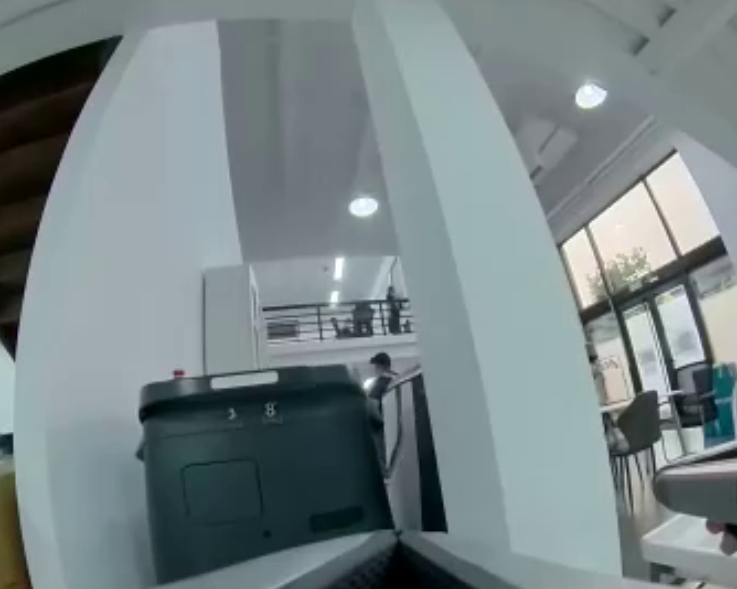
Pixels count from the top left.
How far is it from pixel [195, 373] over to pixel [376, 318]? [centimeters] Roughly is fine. 449 cm.
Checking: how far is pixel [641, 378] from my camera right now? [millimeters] 4335 mm.
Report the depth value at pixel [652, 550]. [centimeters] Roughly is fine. 46 cm.
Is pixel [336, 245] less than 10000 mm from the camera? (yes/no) Yes.
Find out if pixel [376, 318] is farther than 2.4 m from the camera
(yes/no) Yes.
